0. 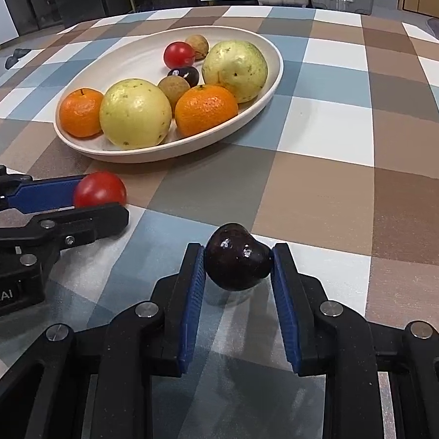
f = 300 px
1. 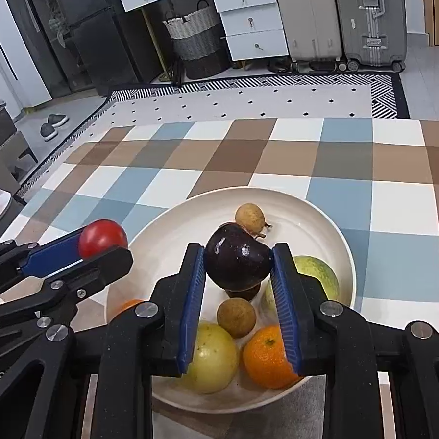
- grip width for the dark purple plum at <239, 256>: 2.9cm.
